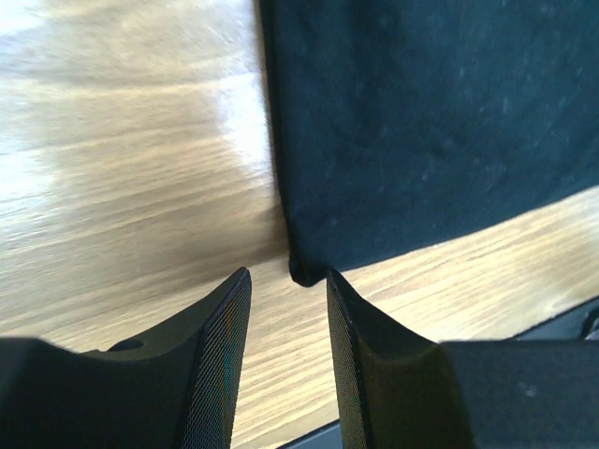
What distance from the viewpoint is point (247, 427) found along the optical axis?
0.22 m

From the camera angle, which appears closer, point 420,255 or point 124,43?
point 124,43

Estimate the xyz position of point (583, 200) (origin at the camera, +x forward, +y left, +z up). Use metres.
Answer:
(0.244, -0.190, 0.019)

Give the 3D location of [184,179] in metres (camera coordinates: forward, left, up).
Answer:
(0.127, 0.041, 0.017)

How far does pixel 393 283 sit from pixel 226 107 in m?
0.13

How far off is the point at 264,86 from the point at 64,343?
12.3 centimetres

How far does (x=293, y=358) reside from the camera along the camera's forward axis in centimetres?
20.3

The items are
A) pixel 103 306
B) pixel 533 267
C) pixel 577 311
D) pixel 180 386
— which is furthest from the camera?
pixel 577 311

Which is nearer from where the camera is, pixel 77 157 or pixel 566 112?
pixel 77 157

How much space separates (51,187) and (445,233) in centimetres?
17.3

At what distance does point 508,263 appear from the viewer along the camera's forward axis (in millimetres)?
245

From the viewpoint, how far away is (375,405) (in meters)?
0.05

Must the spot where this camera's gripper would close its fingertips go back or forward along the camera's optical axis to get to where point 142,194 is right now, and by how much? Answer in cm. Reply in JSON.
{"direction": "back", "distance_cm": 2.5}

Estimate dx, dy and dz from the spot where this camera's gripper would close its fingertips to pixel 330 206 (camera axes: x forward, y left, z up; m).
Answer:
(0.005, -0.018, 0.028)

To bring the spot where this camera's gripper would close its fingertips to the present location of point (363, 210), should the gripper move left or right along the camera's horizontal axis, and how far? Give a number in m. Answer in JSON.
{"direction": "right", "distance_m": 0.033}

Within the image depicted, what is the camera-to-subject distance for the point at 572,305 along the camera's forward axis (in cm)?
33.0

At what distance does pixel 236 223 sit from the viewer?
5.68 inches

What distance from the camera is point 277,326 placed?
18.4 centimetres

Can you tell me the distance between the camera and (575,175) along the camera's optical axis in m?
0.21

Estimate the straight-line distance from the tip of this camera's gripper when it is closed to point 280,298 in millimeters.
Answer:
30

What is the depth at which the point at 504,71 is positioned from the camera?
0.15 metres

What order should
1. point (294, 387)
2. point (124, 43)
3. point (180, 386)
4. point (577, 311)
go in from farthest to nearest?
point (577, 311) → point (294, 387) → point (124, 43) → point (180, 386)

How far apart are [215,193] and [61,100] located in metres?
0.05

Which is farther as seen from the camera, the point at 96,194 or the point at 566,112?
the point at 566,112

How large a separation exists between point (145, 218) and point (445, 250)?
0.523 feet

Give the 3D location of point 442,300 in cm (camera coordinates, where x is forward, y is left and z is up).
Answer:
(23.5, -9.0, -4.6)

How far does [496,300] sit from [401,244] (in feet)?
0.43
